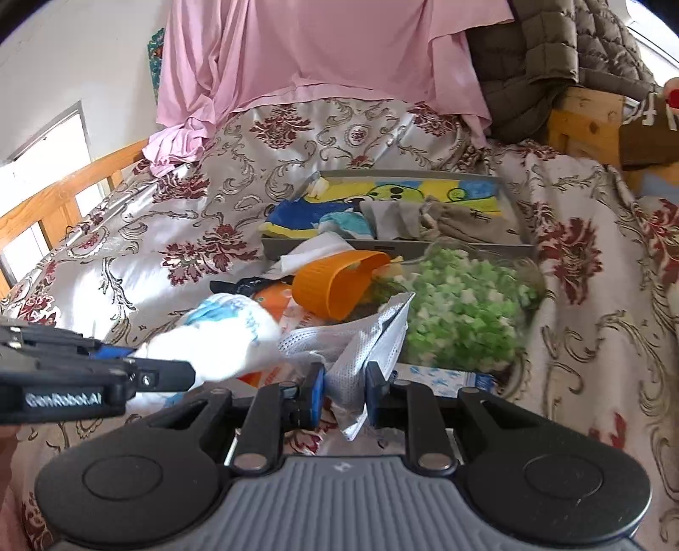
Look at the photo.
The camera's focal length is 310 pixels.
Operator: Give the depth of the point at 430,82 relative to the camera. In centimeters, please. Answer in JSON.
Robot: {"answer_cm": 80.7}
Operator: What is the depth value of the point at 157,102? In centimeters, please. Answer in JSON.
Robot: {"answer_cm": 95.3}
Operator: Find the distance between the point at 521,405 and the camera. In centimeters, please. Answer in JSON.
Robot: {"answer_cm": 19.8}
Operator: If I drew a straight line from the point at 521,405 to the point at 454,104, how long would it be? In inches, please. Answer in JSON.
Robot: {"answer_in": 28.9}
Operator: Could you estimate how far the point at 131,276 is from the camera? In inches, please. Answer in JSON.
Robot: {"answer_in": 12.8}
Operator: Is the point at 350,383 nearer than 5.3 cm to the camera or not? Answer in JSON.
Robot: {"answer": false}
